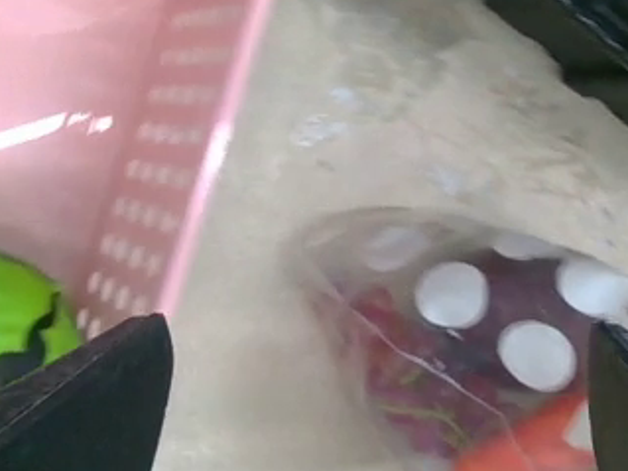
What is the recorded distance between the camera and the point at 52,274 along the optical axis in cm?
34.5

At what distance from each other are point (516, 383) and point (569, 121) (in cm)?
20.8

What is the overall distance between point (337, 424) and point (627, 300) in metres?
0.163

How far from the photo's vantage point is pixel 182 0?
1.095 ft

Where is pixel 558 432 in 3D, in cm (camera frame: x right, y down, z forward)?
(8.8, 7.0, 29.8)

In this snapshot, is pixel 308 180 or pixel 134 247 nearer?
pixel 134 247

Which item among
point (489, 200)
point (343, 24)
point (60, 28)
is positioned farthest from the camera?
point (489, 200)

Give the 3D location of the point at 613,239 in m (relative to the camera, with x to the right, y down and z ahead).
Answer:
(0.182, 0.003, 0.498)

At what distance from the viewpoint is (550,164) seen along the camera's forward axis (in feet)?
1.531

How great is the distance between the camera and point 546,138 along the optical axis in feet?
1.515

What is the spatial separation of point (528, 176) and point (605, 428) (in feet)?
1.131

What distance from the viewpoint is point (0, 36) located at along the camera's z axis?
0.325 meters

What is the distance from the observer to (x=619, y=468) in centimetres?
12.0

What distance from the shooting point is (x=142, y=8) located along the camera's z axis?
0.348 metres

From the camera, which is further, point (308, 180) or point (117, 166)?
point (308, 180)

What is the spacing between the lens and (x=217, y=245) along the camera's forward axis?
379mm

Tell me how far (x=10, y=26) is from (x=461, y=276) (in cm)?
19.7

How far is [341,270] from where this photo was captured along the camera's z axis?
1.313 feet

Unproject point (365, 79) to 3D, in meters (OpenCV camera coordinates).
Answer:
(0.025, -0.074, 0.403)

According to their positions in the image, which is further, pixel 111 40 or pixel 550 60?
pixel 550 60

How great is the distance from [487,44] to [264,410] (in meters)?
0.215

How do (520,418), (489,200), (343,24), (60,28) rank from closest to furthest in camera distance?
(520,418) < (60,28) < (343,24) < (489,200)

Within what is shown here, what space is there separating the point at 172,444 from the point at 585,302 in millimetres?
187
